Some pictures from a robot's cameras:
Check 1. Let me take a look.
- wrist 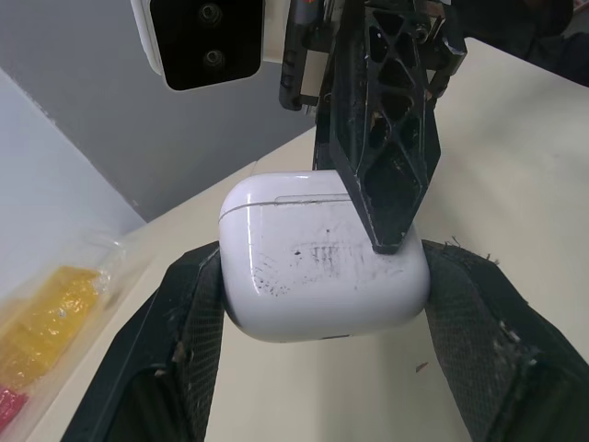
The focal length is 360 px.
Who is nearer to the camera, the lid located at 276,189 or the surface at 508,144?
lid located at 276,189
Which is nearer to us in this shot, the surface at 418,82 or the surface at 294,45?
surface at 418,82
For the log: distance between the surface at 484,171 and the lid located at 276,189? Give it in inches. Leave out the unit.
9
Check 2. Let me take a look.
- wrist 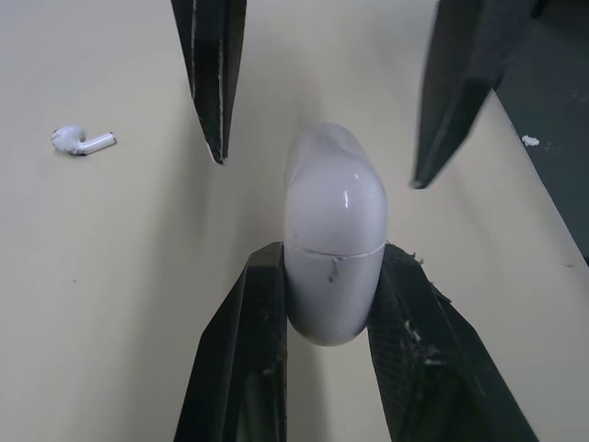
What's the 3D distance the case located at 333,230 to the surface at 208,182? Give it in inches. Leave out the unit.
6
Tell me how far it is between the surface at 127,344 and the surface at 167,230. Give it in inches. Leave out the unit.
2
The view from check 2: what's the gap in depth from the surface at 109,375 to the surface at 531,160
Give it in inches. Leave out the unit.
3
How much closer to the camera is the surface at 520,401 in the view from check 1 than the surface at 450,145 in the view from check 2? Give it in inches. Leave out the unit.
1
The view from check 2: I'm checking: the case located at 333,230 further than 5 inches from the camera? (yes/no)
No
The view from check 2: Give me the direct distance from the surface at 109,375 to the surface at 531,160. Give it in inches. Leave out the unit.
10
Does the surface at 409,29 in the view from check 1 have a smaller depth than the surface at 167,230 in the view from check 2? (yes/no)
Yes
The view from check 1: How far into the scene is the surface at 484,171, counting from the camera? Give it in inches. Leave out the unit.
10
